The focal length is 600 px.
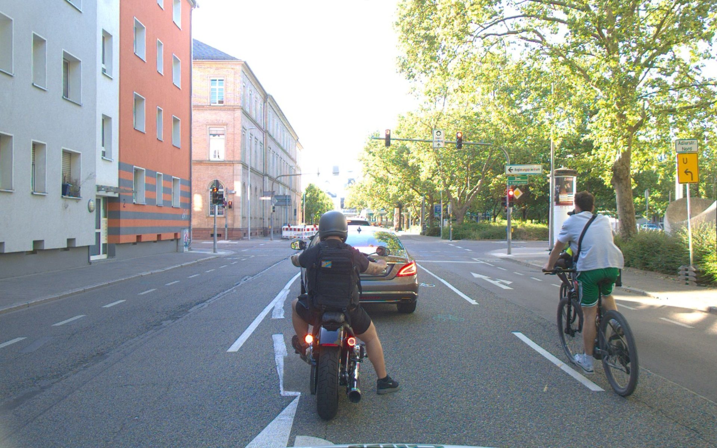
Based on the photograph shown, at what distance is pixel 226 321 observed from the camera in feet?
31.1

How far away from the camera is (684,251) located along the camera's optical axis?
16.2 meters

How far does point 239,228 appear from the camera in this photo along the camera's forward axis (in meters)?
48.1

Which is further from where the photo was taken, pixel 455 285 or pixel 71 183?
pixel 71 183

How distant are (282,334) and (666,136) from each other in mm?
18038

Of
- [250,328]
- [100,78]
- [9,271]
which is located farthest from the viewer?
[100,78]

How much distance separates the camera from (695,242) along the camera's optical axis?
15.7 meters

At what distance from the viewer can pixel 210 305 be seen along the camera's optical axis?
1155 centimetres

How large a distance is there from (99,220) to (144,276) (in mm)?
4852

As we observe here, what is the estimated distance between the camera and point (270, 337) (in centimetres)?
816

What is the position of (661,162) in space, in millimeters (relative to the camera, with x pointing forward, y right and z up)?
(21361, 10511, 1947)

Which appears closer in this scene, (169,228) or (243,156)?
(169,228)

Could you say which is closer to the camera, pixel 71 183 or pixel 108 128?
pixel 71 183

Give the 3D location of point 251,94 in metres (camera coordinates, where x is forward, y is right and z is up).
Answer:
(53.55, -10.02, 10.68)

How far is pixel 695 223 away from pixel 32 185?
18539 millimetres

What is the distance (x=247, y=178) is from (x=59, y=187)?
34.0 meters

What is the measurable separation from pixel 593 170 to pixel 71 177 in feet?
57.3

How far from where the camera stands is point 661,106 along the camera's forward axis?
2092cm

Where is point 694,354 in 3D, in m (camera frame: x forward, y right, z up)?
(7.41, 4.05, -1.57)

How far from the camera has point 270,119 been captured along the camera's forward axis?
63.3m

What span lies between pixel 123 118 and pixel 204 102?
27.0 metres

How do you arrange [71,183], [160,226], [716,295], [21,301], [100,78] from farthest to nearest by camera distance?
1. [160,226]
2. [100,78]
3. [71,183]
4. [716,295]
5. [21,301]

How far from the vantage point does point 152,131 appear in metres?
25.3
